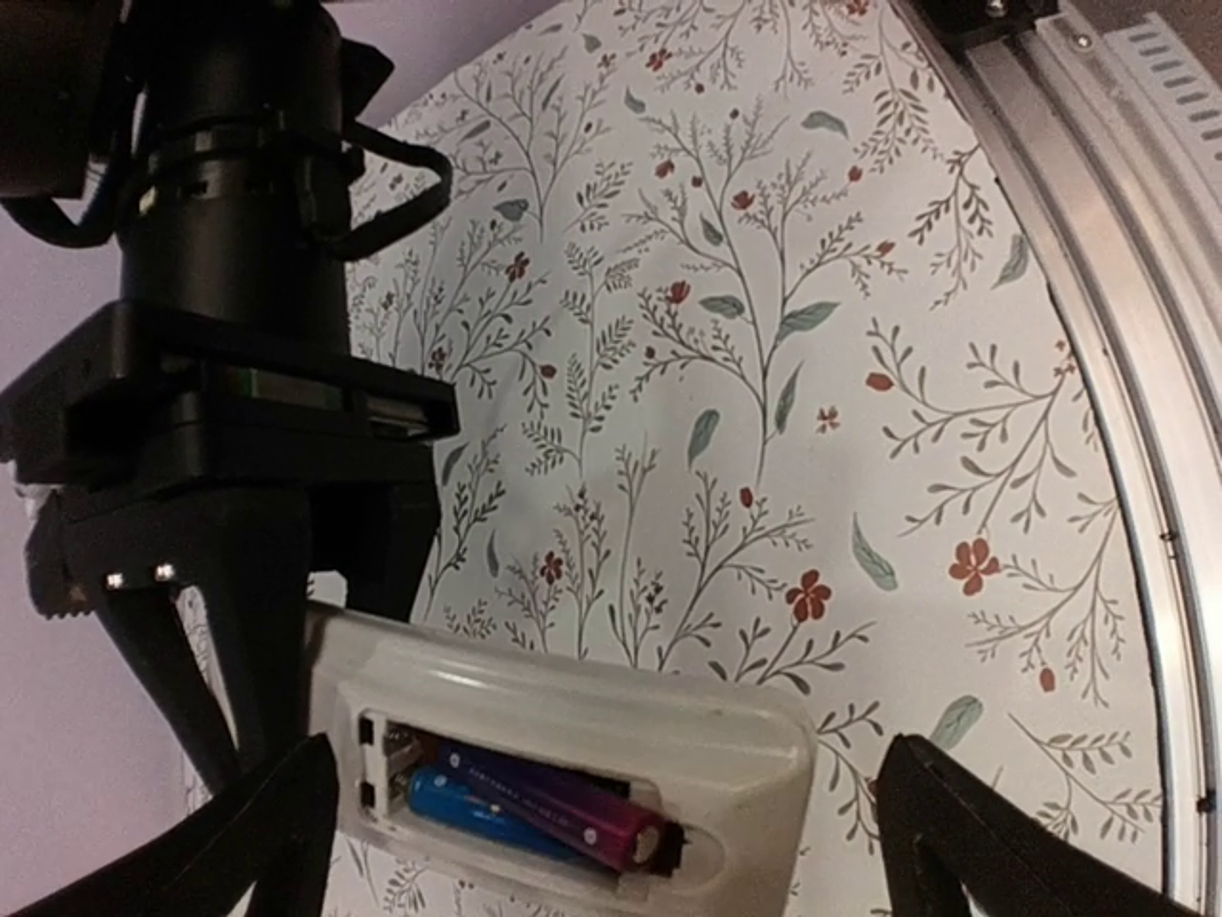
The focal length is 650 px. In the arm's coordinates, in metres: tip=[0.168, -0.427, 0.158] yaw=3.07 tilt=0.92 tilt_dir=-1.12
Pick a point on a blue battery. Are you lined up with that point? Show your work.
Blue battery: pixel (440, 797)
Going straight down, the gripper lands at: (607, 787)
Error right in the picture: about -0.032 m
Error up in the picture: about -0.006 m
Picture right, in the arm's axes = (cos(yaw), sin(yaw)) = (cos(3.07), sin(3.07)) = (-0.997, 0.072)
Picture up, in the arm's axes = (-sin(yaw), cos(yaw)) = (-0.072, -0.997)
Move = error right * picture right + error up * picture up = -0.032 * (-0.997, 0.072) + (-0.006) * (-0.072, -0.997) = (0.032, 0.004) m
New position = tip + move = (0.168, -0.427) + (0.032, 0.004) = (0.200, -0.423) m
Distance to move = sqrt(0.032^2 + 0.004^2) = 0.032 m
Lined up (within 0.02 m)? 0.032 >= 0.02, so no
